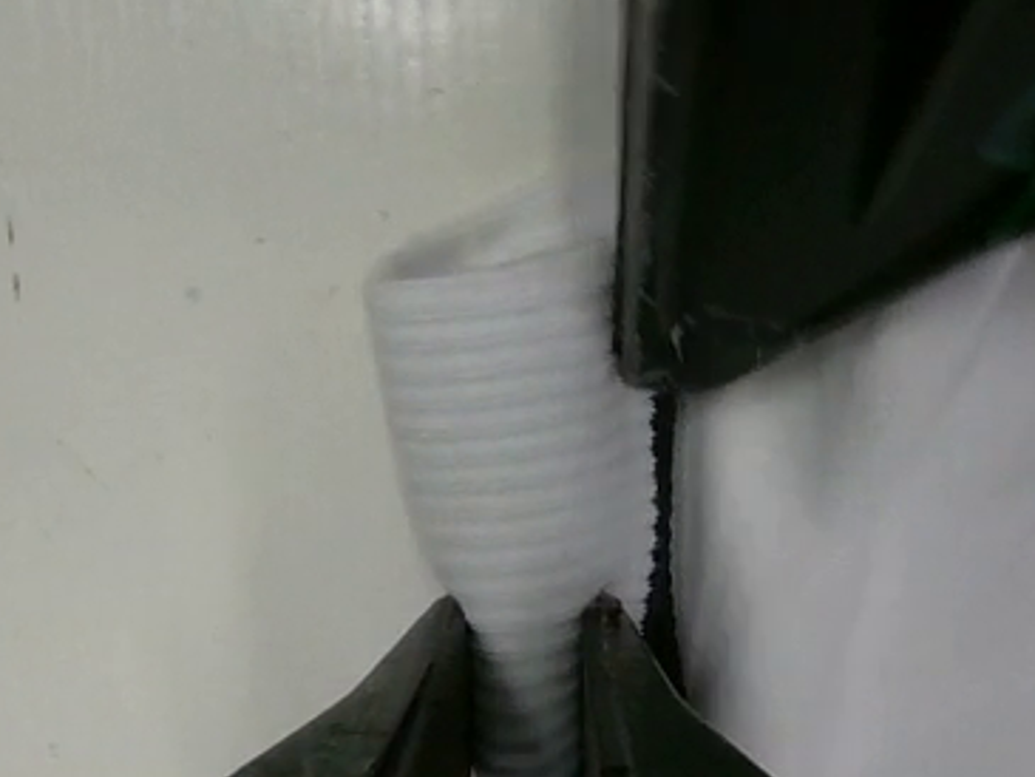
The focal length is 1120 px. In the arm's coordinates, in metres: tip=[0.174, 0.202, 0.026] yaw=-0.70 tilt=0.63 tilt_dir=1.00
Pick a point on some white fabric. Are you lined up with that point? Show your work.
White fabric: at (1013, 565)
Spot straight below the gripper: (527, 626)
Error right in the picture ≈ 0.068 m
Error up in the picture ≈ 0.004 m
Picture right, in the arm's axes = (cos(yaw), sin(yaw)) = (cos(-0.70), sin(-0.70)) = (0.765, -0.644)
Picture up, in the arm's axes = (-sin(yaw), cos(yaw)) = (0.644, 0.765)
Move = error right × picture right + error up × picture up = 0.068 × (0.765, -0.644) + 0.004 × (0.644, 0.765) = (0.055, -0.041) m
New position = tip + move = (0.174, 0.202) + (0.055, -0.041) = (0.229, 0.161) m
Distance to move = √(0.055² + (-0.041)²) = 0.069 m
Lined up (within 0.02 m)? 0.069 ≥ 0.02, so no
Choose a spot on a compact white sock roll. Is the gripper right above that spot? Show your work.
Compact white sock roll: at (523, 438)
Spot straight below the gripper: (527, 626)
Error right in the picture ≈ 0.002 m
Error up in the picture ≈ 0.028 m
Picture right, in the arm's axes = (cos(yaw), sin(yaw)) = (cos(-0.70), sin(-0.70)) = (0.765, -0.644)
Picture up, in the arm's axes = (-sin(yaw), cos(yaw)) = (0.644, 0.765)
Move = error right × picture right + error up × picture up = 0.002 × (0.765, -0.644) + 0.028 × (0.644, 0.765) = (0.020, 0.020) m
New position = tip + move = (0.174, 0.202) + (0.020, 0.020) = (0.194, 0.222) m
Distance to move = √(0.020² + 0.020²) = 0.028 m
Lined up (within 0.02 m)? 0.028 ≥ 0.02, so no
